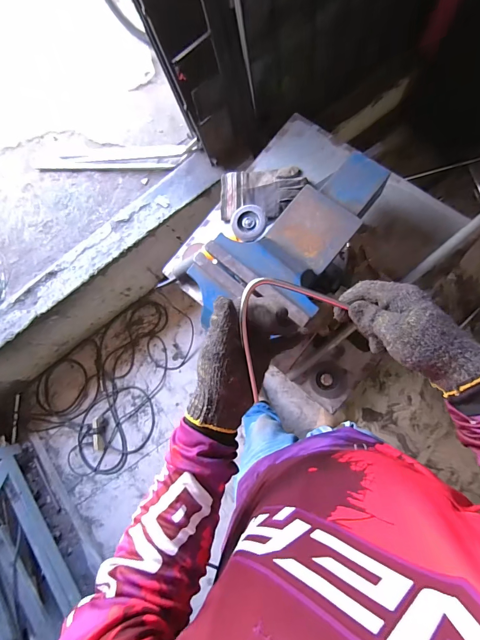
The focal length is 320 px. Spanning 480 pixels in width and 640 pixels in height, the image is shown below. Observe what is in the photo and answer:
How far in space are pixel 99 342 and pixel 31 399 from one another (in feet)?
1.336

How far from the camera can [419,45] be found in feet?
3.843

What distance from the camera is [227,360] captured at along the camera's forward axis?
336 mm

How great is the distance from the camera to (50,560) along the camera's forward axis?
1270 millimetres

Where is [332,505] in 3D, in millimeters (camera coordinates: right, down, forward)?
(83, 166, 289)

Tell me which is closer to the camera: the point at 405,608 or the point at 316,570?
the point at 405,608

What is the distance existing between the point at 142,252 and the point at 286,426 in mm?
899

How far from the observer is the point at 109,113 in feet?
4.529

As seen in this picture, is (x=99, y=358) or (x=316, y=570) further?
(x=99, y=358)

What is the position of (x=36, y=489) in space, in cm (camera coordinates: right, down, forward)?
(-89.3, 74.4, 141.8)

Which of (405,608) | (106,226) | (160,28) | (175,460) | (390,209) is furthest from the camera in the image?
(106,226)

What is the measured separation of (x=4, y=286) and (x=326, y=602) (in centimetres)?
154.5

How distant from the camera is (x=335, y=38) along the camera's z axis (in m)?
0.985

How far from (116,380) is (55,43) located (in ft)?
5.191

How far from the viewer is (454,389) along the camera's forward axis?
1.046 feet

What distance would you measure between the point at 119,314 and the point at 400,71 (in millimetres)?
1522

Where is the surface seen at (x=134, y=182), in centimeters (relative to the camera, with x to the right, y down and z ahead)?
(-42.3, -55.2, 129.9)

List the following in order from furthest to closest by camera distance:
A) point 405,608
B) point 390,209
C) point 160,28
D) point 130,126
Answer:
point 130,126, point 390,209, point 160,28, point 405,608

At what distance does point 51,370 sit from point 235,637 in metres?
1.581

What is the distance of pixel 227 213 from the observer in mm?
902

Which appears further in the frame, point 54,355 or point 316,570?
point 54,355

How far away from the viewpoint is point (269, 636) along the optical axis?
0.593ft

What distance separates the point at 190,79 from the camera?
2.881 feet
